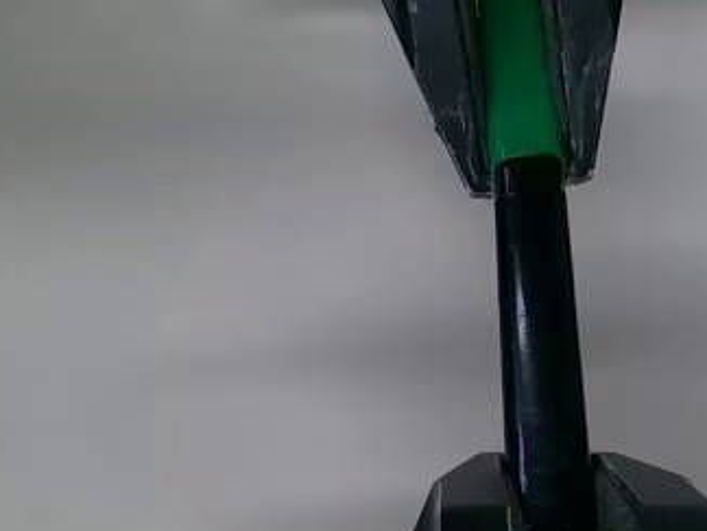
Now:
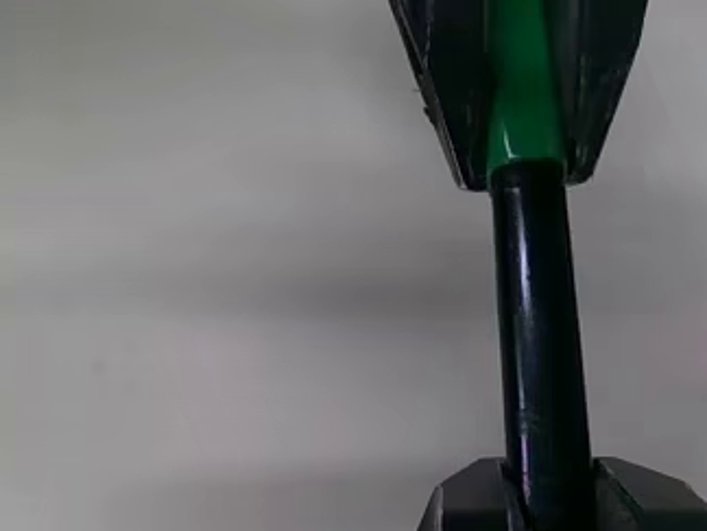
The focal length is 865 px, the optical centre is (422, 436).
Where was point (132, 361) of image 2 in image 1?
[211, 401]
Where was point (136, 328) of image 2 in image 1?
[213, 373]
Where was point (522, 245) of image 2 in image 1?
moved
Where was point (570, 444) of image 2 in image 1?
on the gripper
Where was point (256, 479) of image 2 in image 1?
[324, 493]
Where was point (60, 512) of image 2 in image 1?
out of view
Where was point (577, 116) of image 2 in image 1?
moved
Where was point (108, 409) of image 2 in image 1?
[194, 443]
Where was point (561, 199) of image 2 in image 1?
on the gripper
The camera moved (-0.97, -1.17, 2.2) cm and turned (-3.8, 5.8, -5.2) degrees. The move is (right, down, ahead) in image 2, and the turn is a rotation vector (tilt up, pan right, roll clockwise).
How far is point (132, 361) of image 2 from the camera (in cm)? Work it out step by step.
In image 1: (211, 401)
Lens distortion: small
With the camera's turn undone = (211, 401) rotated by (3.8, -5.8, 5.2) degrees = (121, 318)
Disparity in y = 318 - 361 = -43 px
Pixels from centre = 318 - 436 = -118 px
Depth = (focal length × move down - pixels from centre × move ahead) / disparity = (865 × (-1.17) - (-118) × 2.2) / (-43) = (-1012.05 - (-259.6)) / (-43) = -752.45 / (-43) = 17.5 cm
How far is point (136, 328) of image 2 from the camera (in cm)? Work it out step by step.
In image 1: (213, 373)
Lens distortion: small
With the camera's turn undone = (213, 373) rotated by (3.8, -5.8, 5.2) degrees = (125, 289)
Disparity in y = 289 - 328 = -39 px
Pixels from centre = 289 - 436 = -147 px
Depth = (focal length × move down - pixels from centre × move ahead) / disparity = (865 × (-1.17) - (-147) × 2.2) / (-39) = (-1012.05 - (-323.4)) / (-39) = -688.65 / (-39) = 17.7 cm
